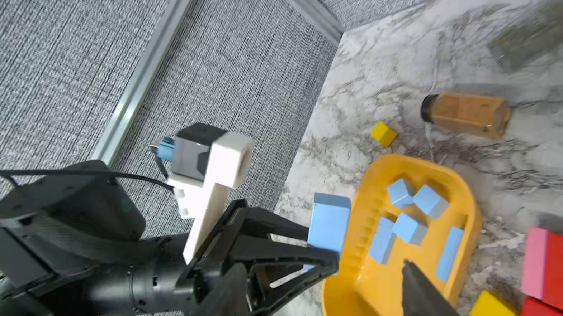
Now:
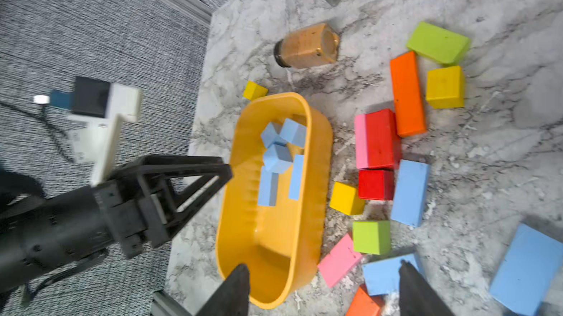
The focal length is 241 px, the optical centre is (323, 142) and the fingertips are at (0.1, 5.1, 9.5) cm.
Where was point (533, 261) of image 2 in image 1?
out of view
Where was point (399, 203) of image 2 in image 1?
out of view
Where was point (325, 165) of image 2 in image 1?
[467, 259]
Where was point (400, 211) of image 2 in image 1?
out of view
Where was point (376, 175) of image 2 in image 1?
out of view
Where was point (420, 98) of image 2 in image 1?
out of view
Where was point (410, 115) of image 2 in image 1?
out of view
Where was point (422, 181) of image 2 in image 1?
out of view
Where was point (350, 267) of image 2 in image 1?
out of view
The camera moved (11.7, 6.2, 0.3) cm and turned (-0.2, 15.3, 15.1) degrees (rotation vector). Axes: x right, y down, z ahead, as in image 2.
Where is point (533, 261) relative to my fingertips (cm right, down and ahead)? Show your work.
Match in image 1: out of view, so can't triangulate
Depth by eye ~ 18.4 cm
Right of the camera ~ 16.1 cm
Down from the camera ~ 8.5 cm
Offset = (right, down, depth) - fingertips = (16.1, 8.5, 18.4) - (0.1, 5.1, 9.5) = (16.0, 3.4, 8.9) cm
Between the fingers? no
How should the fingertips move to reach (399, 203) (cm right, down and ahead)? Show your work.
Match in image 1: out of view, so can't triangulate
Depth by eye ~ 25.5 cm
Right of the camera ~ 8.0 cm
Down from the camera ~ 6.0 cm
Offset = (right, down, depth) - fingertips = (8.0, 6.0, 25.5) - (0.1, 5.1, 9.5) = (7.9, 0.9, 16.0) cm
Between the fingers? no
